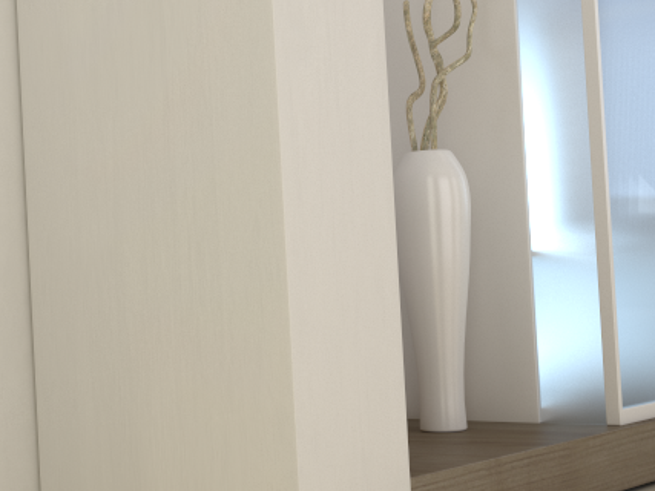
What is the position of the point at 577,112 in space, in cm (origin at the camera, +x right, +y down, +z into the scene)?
(63, -34, 361)

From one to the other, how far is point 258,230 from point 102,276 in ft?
1.41

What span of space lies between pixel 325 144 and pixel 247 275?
0.29 meters

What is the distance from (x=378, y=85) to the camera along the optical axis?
2734mm

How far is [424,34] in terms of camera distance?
3.87 meters

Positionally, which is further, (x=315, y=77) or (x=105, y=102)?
(x=105, y=102)

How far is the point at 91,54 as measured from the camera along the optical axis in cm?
278

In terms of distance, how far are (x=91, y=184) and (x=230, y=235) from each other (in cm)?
40

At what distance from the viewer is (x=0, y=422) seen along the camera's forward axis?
2826 mm

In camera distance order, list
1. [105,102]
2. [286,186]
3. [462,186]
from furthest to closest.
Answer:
[462,186] → [105,102] → [286,186]

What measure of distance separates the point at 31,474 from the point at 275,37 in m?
1.10

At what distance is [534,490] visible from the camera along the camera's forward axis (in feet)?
10.2

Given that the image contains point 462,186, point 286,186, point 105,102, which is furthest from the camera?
point 462,186

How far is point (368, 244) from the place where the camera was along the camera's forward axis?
2677 millimetres

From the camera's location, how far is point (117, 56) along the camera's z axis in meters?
2.73

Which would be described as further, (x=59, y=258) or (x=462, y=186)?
(x=462, y=186)

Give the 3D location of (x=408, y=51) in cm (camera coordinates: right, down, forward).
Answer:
(22, -55, 390)

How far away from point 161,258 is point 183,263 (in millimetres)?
58

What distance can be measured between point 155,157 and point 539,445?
1.16 metres

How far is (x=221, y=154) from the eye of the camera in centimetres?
256

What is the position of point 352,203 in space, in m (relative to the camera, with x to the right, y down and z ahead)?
(0.05, -0.08, 2.64)

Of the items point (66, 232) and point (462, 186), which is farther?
point (462, 186)

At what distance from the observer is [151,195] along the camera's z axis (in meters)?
2.68
